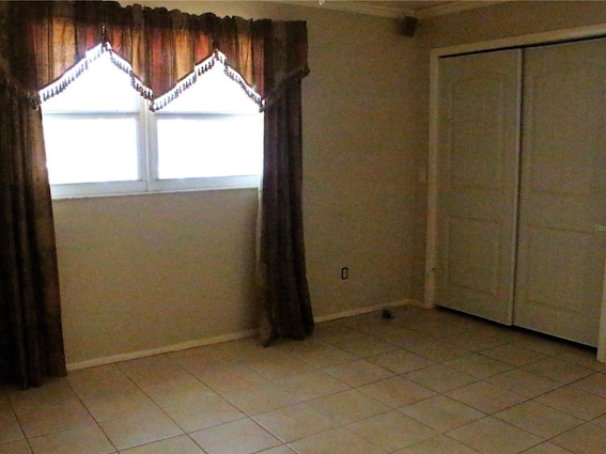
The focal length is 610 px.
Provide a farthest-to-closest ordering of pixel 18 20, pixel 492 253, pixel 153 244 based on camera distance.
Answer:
pixel 492 253 → pixel 153 244 → pixel 18 20

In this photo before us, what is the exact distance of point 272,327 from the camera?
406 centimetres

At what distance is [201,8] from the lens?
3699 mm

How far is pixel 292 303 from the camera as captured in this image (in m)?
4.12

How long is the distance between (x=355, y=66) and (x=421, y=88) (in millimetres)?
638

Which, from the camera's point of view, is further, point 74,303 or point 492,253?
point 492,253

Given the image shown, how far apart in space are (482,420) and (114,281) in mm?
2181

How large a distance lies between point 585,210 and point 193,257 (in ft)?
8.15

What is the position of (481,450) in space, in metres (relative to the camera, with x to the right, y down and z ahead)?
(0.79, 0.98, 2.72)

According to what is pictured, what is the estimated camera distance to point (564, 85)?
155 inches

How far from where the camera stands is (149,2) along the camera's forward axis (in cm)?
351

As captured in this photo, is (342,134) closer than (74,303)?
No

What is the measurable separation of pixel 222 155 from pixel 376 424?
195cm

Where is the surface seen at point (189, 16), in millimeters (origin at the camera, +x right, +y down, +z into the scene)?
(-659, -1225, 3563)

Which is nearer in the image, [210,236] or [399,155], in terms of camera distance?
[210,236]

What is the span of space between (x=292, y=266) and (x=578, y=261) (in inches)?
72.3

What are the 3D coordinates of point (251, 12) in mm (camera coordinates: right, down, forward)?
(-327, -1369, 3911)

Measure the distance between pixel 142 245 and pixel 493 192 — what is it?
2.46 meters

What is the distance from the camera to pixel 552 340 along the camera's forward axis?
417 cm

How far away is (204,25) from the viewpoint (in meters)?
3.62

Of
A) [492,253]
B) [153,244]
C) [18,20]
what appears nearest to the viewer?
[18,20]

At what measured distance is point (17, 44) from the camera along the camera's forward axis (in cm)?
310

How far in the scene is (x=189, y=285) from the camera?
12.8ft
